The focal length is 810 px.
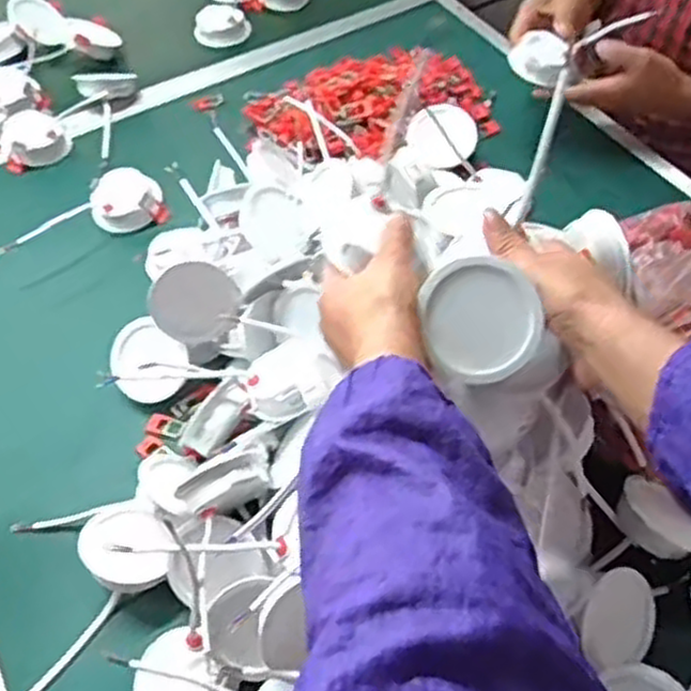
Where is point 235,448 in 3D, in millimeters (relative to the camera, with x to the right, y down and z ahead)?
(-81, 78, 614)

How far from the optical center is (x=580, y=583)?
1.599 ft

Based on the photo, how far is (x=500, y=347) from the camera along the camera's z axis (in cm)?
45.8

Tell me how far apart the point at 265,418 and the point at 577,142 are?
531 millimetres

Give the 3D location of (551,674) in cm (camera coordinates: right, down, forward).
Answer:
(7.2, 11.6, 27.5)

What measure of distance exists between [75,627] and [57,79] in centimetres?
79.5

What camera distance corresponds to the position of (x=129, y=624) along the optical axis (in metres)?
0.61

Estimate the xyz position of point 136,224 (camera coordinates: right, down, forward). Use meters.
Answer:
(-0.218, -0.126, 0.878)

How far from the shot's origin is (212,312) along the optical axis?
701mm

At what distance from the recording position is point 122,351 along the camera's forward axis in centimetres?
72.0

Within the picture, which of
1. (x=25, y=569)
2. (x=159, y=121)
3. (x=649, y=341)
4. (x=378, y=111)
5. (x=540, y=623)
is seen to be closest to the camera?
(x=540, y=623)

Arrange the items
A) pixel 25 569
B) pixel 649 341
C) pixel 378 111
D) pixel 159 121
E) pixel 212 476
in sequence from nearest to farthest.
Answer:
pixel 649 341
pixel 212 476
pixel 25 569
pixel 378 111
pixel 159 121

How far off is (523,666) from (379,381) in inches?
5.98

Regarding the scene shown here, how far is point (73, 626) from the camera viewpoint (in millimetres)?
617

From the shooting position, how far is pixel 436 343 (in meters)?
0.47

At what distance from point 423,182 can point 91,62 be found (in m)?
0.58

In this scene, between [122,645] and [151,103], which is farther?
[151,103]

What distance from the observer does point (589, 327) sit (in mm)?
429

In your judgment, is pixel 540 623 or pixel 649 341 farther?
pixel 649 341

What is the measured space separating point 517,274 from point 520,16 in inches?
22.65

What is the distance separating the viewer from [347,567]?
0.29 metres

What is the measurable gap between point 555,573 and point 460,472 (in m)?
0.17
